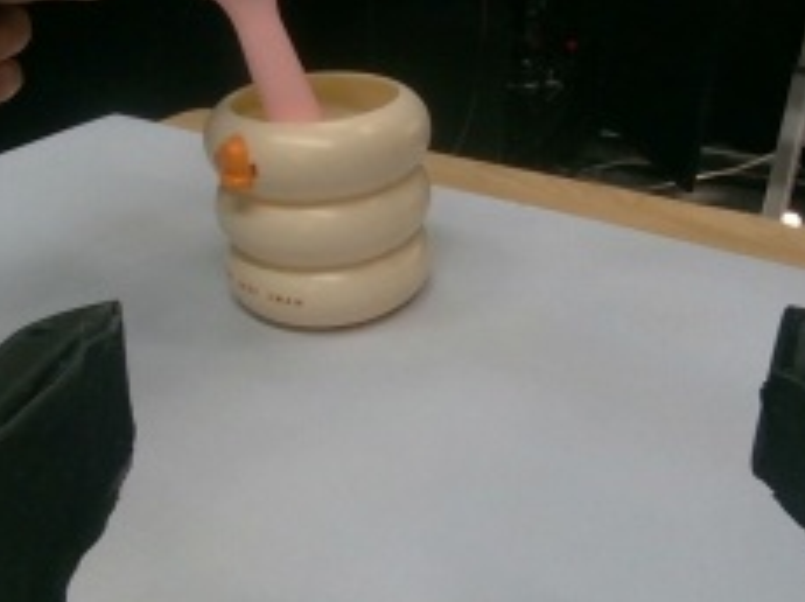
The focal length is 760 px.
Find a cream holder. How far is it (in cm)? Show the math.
Location: (323, 180)
Opposite edges: (218, 201), (428, 201)
Size in pixels = 428 - 218 = 210 px
Actual size ≈ 9.4 cm
Depth = focal length * actual size / size in pixels = 760 * 9.4 / 210 = 34.0 cm
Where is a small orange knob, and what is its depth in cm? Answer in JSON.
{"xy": [229, 155], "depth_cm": 31.6}
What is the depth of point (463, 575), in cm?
23.5
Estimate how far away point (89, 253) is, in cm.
44.3
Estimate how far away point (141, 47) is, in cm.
104.6
